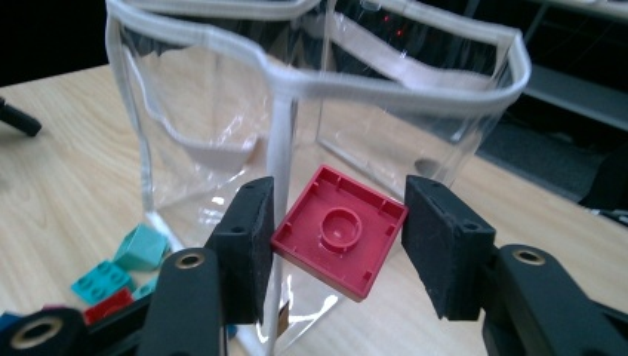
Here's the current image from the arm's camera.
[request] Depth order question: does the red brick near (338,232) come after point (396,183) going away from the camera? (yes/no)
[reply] No
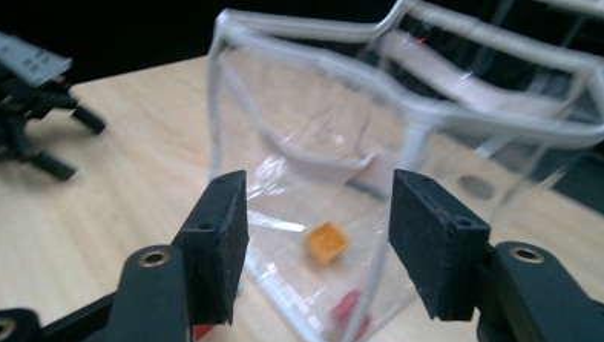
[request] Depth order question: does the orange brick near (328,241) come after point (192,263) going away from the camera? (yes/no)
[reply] Yes
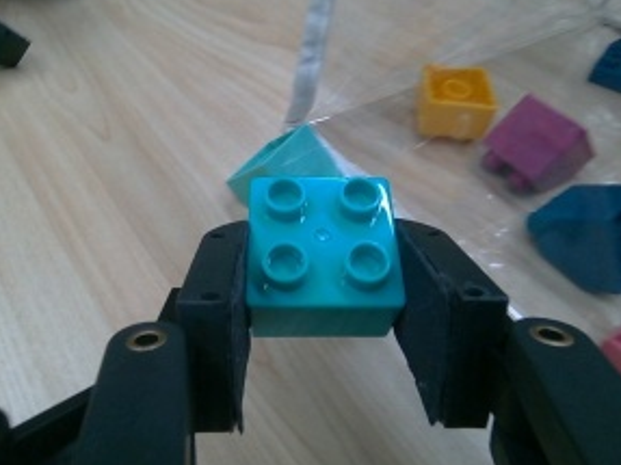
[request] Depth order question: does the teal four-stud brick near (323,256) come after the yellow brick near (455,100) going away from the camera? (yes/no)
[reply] No
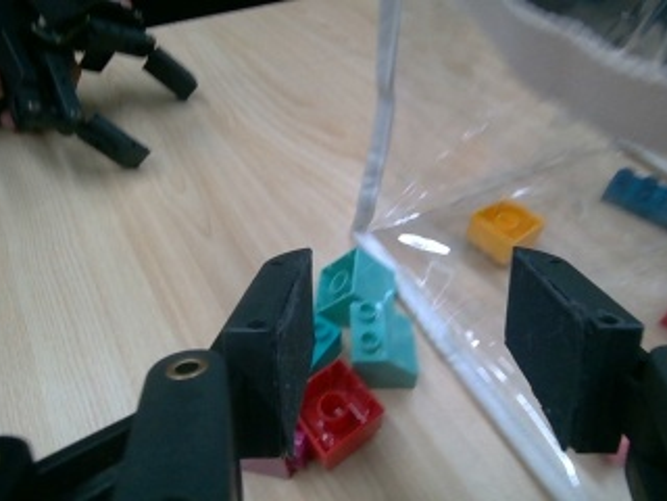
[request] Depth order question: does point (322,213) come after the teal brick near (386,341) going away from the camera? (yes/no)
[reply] Yes
